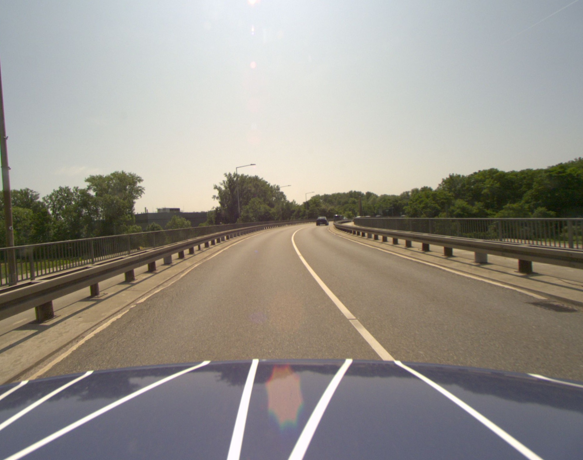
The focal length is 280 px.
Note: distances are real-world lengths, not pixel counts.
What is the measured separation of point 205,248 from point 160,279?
7784 mm

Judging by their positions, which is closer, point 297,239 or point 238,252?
point 238,252

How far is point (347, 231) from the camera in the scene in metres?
24.2

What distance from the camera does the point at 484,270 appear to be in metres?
8.11

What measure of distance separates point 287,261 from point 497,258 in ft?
19.8

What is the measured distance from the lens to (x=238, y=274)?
829cm

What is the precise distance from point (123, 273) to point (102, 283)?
86 centimetres

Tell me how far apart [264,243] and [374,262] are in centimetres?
885

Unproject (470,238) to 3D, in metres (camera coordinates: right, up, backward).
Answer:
(7.46, -0.33, -12.90)

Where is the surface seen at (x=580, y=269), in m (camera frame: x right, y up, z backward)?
(4.96, -0.68, -5.57)

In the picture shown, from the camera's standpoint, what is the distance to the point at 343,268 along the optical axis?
9.15 metres

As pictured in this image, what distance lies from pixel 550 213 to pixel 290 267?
336 feet

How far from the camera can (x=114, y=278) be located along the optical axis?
5238 mm

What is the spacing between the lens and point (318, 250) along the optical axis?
1389 centimetres

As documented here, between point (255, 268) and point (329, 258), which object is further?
point (329, 258)

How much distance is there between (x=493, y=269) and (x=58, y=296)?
9.72 meters

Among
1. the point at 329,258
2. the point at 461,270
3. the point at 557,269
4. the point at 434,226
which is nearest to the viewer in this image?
the point at 557,269

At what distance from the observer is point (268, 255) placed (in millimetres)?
12397

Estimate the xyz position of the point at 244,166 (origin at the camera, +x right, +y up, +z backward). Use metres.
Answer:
(-6.45, 8.42, -35.78)

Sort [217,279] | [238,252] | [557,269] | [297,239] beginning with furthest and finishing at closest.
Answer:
[297,239]
[238,252]
[217,279]
[557,269]

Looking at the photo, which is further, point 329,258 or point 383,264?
point 329,258

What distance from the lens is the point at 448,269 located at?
28.0ft

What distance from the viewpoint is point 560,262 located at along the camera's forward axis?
584 centimetres
